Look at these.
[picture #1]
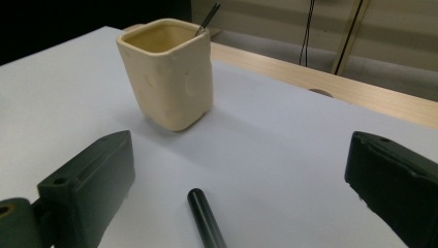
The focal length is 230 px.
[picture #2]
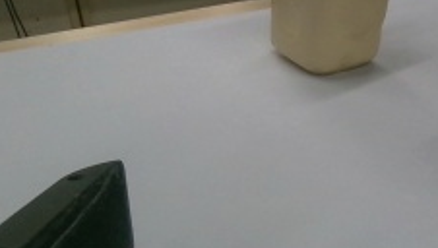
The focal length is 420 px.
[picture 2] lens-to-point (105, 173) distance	3.5 in
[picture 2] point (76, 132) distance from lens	11.7 in
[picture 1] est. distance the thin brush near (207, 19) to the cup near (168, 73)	2.8 in
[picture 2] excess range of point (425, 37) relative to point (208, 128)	5.5 in
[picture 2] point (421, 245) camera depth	7.8 in
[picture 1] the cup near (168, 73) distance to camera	8.7 in
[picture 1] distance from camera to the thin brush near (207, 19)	9.2 in
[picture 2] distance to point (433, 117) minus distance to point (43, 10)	-45.1 in
